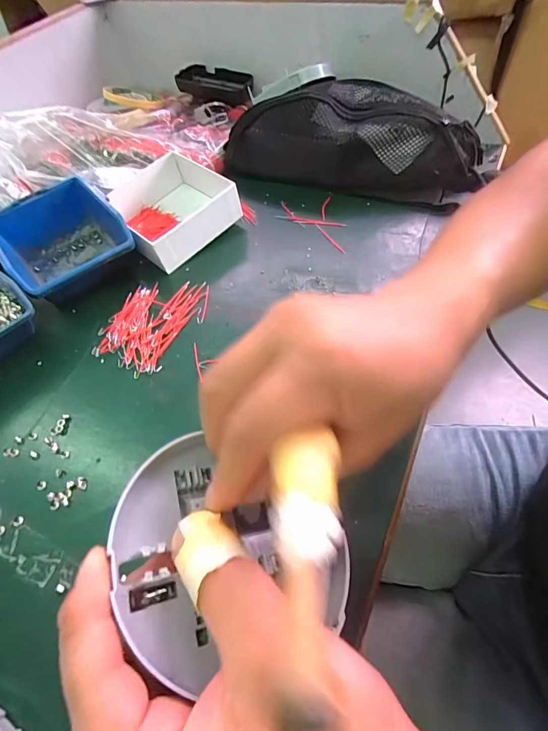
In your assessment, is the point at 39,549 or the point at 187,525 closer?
the point at 187,525

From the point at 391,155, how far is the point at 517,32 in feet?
3.072

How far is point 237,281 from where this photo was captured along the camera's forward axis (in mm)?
392

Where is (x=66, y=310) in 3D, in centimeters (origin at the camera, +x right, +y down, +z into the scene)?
(-21.0, -5.5, 38.3)

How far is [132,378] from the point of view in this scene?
1.076ft

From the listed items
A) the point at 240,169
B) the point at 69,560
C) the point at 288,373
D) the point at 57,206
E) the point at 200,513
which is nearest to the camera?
the point at 288,373

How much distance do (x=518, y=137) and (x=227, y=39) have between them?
105.0 centimetres

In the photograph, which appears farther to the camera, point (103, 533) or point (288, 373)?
point (103, 533)

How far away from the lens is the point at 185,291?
0.383m

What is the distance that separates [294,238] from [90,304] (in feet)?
0.741

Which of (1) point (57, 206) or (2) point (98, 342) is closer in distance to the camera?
(2) point (98, 342)

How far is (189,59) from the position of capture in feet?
1.828

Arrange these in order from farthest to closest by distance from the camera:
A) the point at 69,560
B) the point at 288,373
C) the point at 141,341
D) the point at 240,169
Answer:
1. the point at 240,169
2. the point at 141,341
3. the point at 69,560
4. the point at 288,373

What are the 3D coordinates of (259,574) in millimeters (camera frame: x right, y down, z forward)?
(-5, 73, 132)

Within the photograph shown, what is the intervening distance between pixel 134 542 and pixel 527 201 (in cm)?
29.6

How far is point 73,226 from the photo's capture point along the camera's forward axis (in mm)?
437

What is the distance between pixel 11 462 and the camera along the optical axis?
29.2 cm

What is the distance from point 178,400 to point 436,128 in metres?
0.390

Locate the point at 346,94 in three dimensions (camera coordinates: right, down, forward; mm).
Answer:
(83, -310, 432)

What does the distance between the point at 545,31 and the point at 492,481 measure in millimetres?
1170

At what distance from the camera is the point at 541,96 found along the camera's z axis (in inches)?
41.63

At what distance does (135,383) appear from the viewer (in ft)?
1.063

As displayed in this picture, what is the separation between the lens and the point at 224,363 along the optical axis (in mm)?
163
